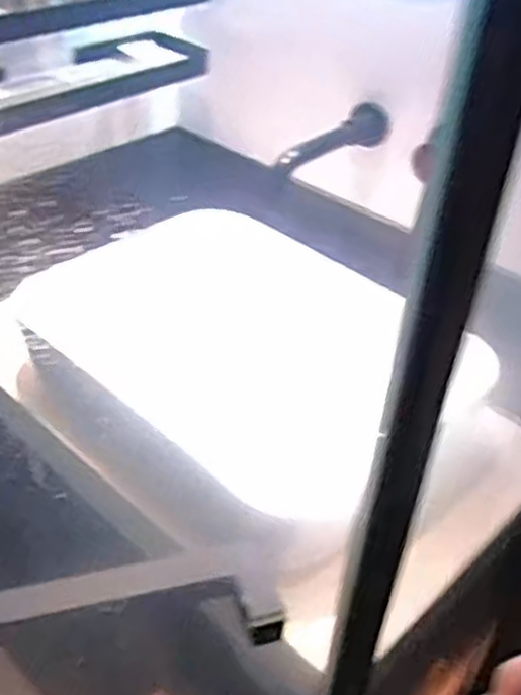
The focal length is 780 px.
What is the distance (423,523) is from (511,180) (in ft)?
1.477

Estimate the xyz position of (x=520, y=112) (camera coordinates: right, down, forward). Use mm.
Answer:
(275, -250, 848)

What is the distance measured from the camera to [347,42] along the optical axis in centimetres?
110.6

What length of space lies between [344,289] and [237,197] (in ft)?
0.857

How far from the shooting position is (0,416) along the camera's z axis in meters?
1.161

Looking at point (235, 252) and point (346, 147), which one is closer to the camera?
point (346, 147)

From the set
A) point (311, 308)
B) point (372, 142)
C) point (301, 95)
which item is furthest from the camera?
point (301, 95)

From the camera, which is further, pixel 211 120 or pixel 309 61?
pixel 211 120

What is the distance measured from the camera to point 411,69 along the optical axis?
1.092m

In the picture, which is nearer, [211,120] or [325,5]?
[325,5]

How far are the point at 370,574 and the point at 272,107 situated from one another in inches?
30.04

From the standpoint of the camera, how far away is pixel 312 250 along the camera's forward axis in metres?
1.141

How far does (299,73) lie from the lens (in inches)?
48.34

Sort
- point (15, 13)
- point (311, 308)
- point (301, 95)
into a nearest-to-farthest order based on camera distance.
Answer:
1. point (15, 13)
2. point (311, 308)
3. point (301, 95)

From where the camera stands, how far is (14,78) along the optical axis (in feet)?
3.316

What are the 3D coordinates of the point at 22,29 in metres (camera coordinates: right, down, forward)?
(-0.289, -0.386, 0.927)

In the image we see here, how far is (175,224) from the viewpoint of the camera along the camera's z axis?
117.0cm

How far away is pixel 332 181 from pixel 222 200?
0.786 ft

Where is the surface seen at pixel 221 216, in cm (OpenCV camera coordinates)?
(-6.0, -19.8, 118.2)

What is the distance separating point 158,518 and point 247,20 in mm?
770

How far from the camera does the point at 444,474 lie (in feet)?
3.404

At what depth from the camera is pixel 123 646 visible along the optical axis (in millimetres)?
1067

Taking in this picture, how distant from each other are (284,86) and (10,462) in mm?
739
